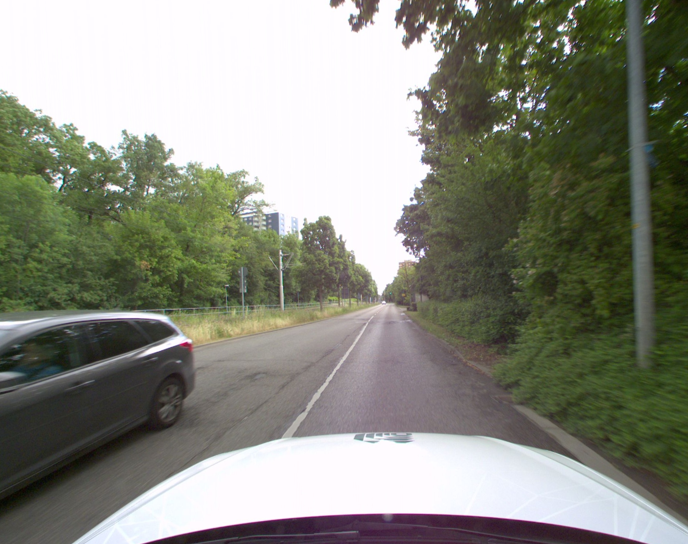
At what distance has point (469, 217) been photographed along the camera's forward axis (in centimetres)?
1049

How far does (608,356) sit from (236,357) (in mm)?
8993

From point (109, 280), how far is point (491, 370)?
4053cm

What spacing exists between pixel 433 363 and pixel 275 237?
75610 millimetres

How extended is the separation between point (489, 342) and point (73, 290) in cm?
3297

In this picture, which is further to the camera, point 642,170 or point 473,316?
point 473,316

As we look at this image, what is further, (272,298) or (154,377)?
(272,298)

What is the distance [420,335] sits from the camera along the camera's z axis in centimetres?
1539

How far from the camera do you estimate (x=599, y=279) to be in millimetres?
4523

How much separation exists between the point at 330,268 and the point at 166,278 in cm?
1589

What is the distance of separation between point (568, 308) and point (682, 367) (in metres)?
2.19

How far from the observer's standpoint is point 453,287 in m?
15.7

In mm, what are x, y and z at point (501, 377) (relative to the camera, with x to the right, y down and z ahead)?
(2859, 1892, 6067)

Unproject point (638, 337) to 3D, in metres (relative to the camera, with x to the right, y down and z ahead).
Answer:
(3.30, 0.72, 3.63)

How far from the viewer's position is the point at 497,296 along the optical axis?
32.3 feet

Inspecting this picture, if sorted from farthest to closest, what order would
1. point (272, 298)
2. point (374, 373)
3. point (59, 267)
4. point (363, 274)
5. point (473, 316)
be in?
1. point (363, 274)
2. point (272, 298)
3. point (59, 267)
4. point (473, 316)
5. point (374, 373)

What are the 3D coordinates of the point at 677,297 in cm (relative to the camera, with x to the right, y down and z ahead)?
(402, 30, 388)

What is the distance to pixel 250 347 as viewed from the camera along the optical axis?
12331 mm

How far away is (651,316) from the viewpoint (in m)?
4.09

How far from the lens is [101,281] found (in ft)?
120

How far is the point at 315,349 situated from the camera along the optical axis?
11.5 m

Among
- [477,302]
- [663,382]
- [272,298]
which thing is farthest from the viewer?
[272,298]

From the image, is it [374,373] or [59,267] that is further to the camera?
[59,267]
